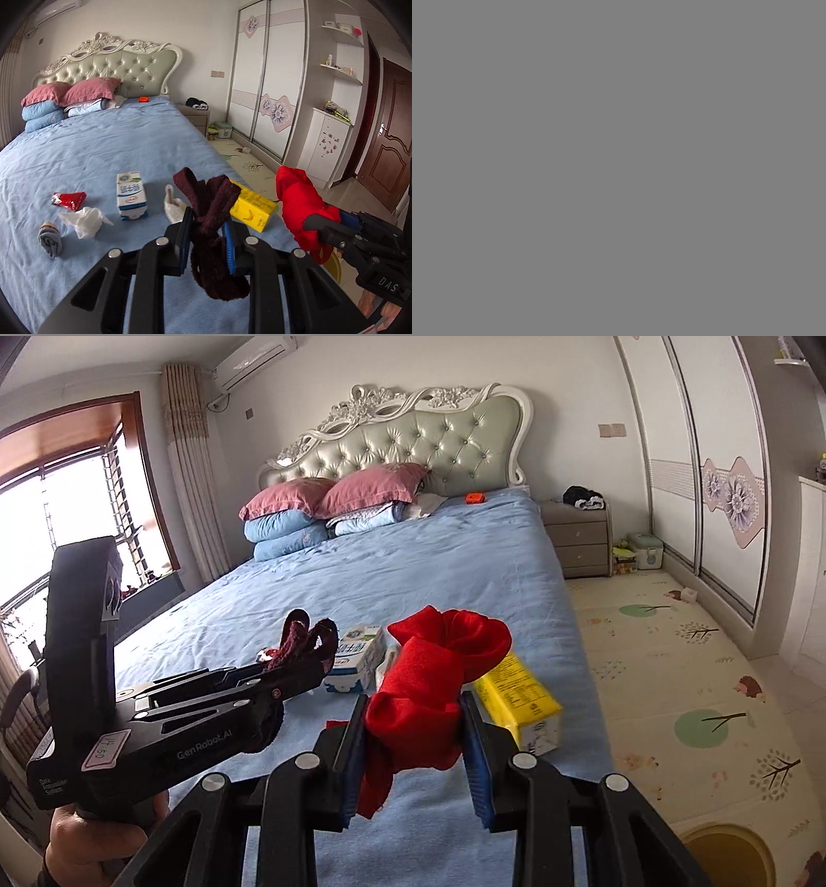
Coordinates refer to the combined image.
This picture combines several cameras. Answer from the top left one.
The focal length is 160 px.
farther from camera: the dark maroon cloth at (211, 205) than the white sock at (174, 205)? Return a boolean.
False
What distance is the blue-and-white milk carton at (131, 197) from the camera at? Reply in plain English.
The z-distance from the camera to the blue-and-white milk carton at (131, 197) is 0.251 m.
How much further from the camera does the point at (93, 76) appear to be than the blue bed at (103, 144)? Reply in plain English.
The offset in depth of the point at (93, 76) relative to the blue bed at (103, 144) is 0.695 m.
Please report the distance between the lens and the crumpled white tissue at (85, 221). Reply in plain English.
The camera sees the crumpled white tissue at (85, 221) at a depth of 0.189 m.
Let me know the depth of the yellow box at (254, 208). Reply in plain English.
The yellow box at (254, 208) appears at a camera distance of 0.247 m.
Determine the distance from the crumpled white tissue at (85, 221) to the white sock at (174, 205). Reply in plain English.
The straight-line distance between the crumpled white tissue at (85, 221) and the white sock at (174, 205) is 0.156 m.
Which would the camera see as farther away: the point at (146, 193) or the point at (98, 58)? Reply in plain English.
Of the point at (146, 193) and the point at (98, 58), the one with the larger depth is the point at (98, 58).
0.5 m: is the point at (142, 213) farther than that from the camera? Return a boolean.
False
